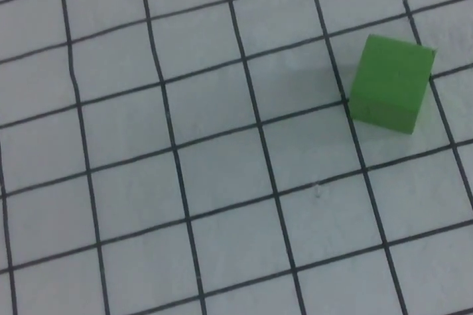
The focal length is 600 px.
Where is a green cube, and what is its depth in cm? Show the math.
Location: (396, 62)
Opposite edges: (378, 125), (402, 41)
Size in the image = √((402 − 378)² + (125 − 41)²) = 87 px
Real size ≈ 4.5 cm
Depth = focal length × real size ÷ size in the image = 600 × 4.5 ÷ 87 = 31.0 cm
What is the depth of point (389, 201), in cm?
30.8
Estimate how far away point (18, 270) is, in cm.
31.9
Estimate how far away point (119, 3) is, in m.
0.358
